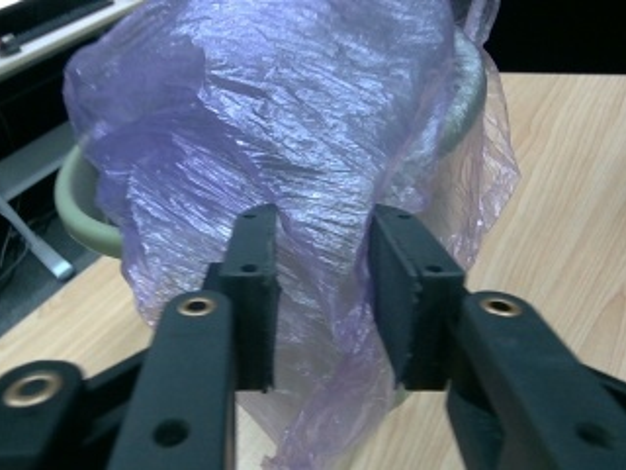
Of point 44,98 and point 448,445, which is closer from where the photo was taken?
point 448,445

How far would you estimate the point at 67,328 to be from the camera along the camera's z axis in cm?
41.9

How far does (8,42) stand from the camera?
1465 millimetres

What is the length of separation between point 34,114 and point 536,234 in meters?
2.090

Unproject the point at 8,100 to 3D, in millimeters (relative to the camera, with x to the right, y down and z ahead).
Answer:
(-1281, -565, 1705)

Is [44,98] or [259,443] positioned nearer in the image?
[259,443]

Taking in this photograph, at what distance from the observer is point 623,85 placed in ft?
1.674

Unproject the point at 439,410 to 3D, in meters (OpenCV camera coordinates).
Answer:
(0.081, 0.113, 0.277)

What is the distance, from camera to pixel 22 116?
1765 millimetres

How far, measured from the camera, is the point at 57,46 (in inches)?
53.85

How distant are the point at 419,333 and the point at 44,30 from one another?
1883mm

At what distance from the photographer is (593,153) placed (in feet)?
1.419

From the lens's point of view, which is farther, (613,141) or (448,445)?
(613,141)

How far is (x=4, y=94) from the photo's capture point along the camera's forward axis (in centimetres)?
168.6

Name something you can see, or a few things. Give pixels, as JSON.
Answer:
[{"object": "bag", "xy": [286, 126]}]

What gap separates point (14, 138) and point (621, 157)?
6.888 feet

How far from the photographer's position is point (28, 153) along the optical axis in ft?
5.681

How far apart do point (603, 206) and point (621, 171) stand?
55 millimetres
